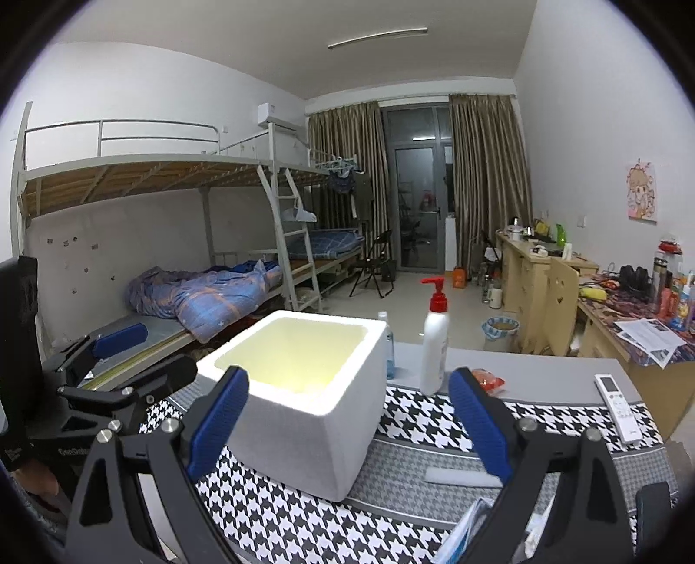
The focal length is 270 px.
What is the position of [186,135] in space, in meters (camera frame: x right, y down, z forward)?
(-1.624, -1.618, 1.963)

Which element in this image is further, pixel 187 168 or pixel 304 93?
pixel 304 93

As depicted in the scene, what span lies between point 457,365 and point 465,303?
2.504 meters

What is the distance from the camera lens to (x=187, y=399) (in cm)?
42.2

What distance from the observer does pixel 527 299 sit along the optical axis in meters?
1.579

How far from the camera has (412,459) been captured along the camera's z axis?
0.979ft

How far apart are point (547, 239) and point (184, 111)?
400.5 centimetres

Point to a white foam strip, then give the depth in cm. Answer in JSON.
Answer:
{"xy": [460, 477], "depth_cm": 24.6}

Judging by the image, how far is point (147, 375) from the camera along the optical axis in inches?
4.28

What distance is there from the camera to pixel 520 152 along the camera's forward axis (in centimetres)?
270.4

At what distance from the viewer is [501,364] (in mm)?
470

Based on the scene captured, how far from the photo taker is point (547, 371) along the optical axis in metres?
0.413

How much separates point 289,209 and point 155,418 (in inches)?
82.05

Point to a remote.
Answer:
(617,406)

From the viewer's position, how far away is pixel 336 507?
23.6 cm

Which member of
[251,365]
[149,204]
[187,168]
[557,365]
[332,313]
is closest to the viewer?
[251,365]

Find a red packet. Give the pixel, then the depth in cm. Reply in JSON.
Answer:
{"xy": [488, 378], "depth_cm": 39.6}

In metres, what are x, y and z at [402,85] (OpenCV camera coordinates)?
(0.824, -3.180, 3.043)

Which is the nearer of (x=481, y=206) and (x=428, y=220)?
(x=481, y=206)

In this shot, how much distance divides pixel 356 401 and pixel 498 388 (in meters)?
0.294

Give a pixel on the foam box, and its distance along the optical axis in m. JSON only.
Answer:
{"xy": [304, 412], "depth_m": 0.191}

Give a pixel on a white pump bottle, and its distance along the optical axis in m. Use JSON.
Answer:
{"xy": [434, 347], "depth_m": 0.388}
